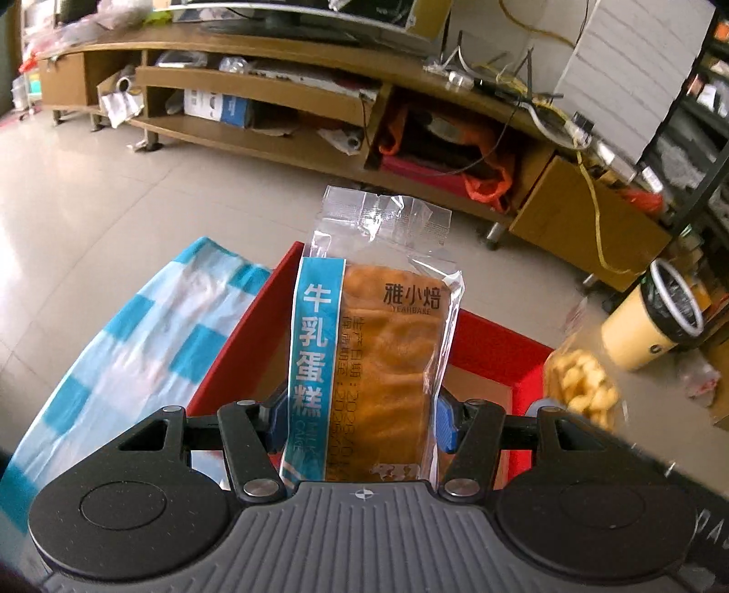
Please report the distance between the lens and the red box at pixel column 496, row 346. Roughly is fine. It's 32 cm away.
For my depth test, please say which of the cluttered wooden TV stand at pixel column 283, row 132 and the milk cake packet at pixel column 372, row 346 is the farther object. The more distant is the cluttered wooden TV stand.
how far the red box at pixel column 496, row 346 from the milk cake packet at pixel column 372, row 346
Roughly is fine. I'd say 23 cm.
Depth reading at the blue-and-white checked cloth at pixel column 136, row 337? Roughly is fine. The camera is 27 cm from the blue-and-white checked cloth at pixel column 136, row 337.
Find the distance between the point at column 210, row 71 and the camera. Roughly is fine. Estimated at 62 cm.
